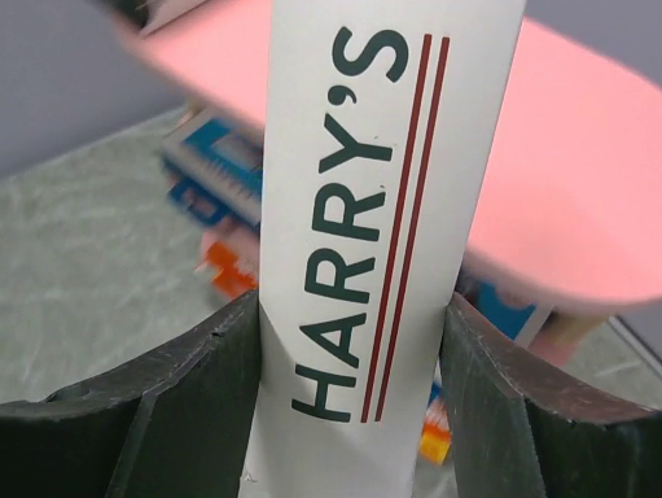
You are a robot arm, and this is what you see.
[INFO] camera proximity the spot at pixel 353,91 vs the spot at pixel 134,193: The spot at pixel 353,91.
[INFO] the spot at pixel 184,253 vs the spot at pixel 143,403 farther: The spot at pixel 184,253.
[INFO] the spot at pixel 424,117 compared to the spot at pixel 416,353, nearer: The spot at pixel 424,117.
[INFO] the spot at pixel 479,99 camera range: 10.7 cm.
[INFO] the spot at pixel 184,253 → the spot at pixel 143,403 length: 57.8 cm.
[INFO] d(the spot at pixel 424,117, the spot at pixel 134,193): 62.7 cm.
